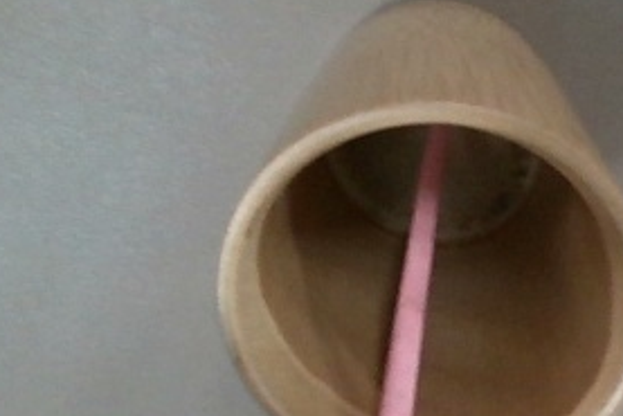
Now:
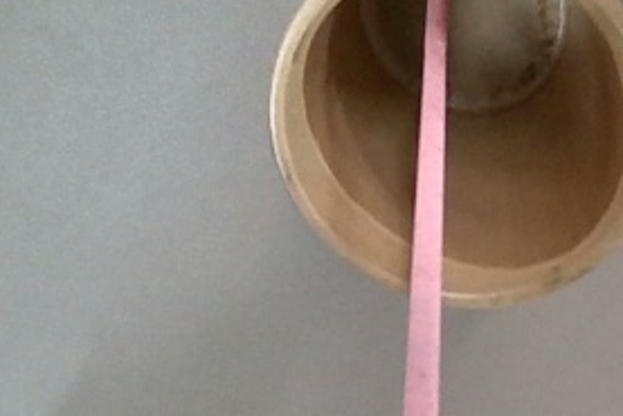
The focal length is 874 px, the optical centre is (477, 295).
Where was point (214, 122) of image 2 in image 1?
[164, 247]
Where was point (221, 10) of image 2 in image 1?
[173, 133]
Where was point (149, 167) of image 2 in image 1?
[92, 293]
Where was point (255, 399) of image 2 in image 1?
out of view
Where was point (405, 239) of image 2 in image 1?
out of view
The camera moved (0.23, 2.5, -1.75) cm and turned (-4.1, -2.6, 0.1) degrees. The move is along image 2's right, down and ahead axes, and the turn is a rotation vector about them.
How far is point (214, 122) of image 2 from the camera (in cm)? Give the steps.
In image 1: (164, 247)
Lens distortion: small
Corrected for the turn = (164, 247) rotated by (4.1, 2.6, -0.1) degrees = (206, 186)
Disparity in y = 186 - 122 = 64 px
Pixels from centre = 186 - 295 = -109 px
Depth = (focal length * move down - pixels from centre * move ahead) / disparity = (874 * 2.5 - (-109) * (-1.75)) / 64 = (2185 - 190.75) / 64 = 1994.25 / 64 = 31.2 cm
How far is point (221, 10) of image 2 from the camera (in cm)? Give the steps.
In image 1: (173, 133)
Lens distortion: small
Corrected for the turn = (173, 133) rotated by (4.1, 2.6, -0.1) degrees = (212, 71)
Disparity in y = 71 - 10 = 61 px
Pixels from centre = 71 - 295 = -224 px
Depth = (focal length * move down - pixels from centre * move ahead) / disparity = (874 * 2.5 - (-224) * (-1.75)) / 61 = (2185 - 392) / 61 = 1793 / 61 = 29.4 cm
